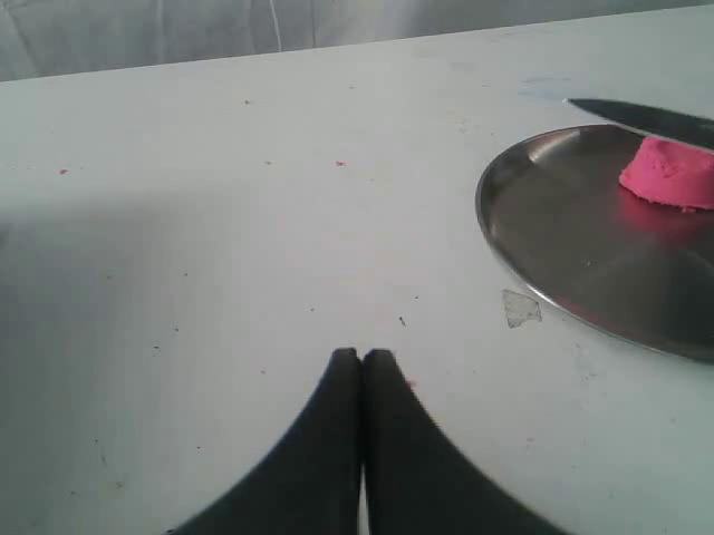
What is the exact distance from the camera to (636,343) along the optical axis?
0.291 m

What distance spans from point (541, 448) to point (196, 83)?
0.547 meters

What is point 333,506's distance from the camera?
0.210ft

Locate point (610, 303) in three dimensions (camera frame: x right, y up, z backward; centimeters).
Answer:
(14.9, -3.6, -32.2)

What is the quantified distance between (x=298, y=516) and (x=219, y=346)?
25.6 cm

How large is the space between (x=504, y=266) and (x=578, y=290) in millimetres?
46

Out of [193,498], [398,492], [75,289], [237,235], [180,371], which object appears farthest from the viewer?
[237,235]

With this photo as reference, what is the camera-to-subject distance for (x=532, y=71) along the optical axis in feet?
2.102

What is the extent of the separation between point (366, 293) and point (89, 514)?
0.179m

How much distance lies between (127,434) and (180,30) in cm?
55.6

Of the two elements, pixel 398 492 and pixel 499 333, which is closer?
pixel 398 492

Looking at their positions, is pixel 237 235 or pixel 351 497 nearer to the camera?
pixel 351 497

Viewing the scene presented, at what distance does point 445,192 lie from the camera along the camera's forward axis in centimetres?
43.0

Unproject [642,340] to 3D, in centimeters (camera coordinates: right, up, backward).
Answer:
(15.1, -5.2, -29.3)

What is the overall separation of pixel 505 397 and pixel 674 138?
23.3 cm

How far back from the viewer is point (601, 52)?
26.97 inches

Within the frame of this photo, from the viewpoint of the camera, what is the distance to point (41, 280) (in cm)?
35.7

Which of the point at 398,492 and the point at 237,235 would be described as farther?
the point at 237,235

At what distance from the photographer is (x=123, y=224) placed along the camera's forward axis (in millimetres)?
406

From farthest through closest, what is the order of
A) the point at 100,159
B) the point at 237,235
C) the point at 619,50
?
the point at 619,50
the point at 100,159
the point at 237,235

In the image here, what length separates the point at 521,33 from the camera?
75.6 centimetres

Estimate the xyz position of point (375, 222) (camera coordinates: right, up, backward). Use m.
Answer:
(0.015, 0.015, -0.401)

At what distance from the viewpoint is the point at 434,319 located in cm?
31.9
